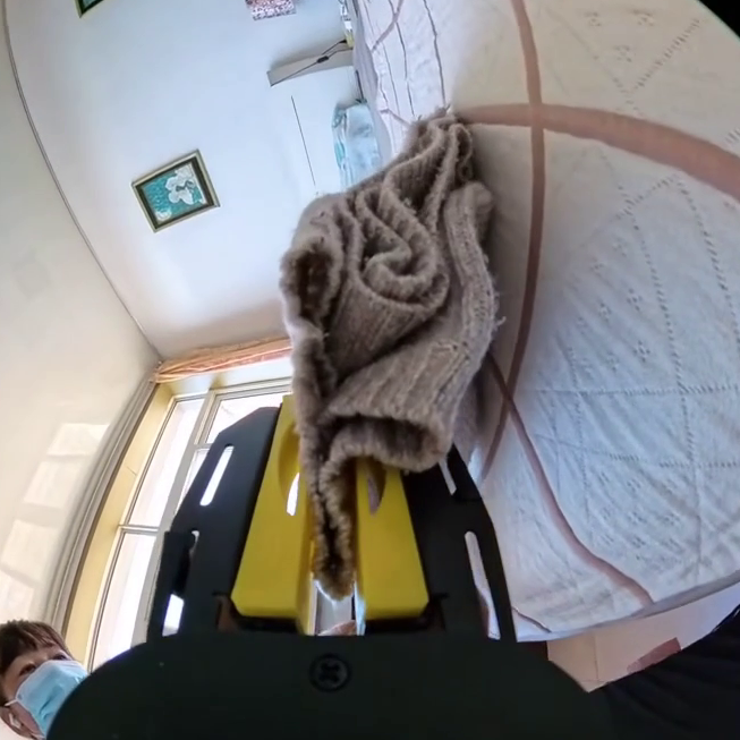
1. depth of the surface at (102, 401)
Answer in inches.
The camera is 81.6 in from the surface at (102, 401).
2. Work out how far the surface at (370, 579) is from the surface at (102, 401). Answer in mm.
Approximately 3025 mm.
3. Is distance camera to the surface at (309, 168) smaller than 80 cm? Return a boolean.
false
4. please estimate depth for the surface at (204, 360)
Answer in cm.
Maybe 266.2 cm.
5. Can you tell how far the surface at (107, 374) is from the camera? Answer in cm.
216.7 cm, roughly.
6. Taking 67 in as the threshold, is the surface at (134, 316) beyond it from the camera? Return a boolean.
true
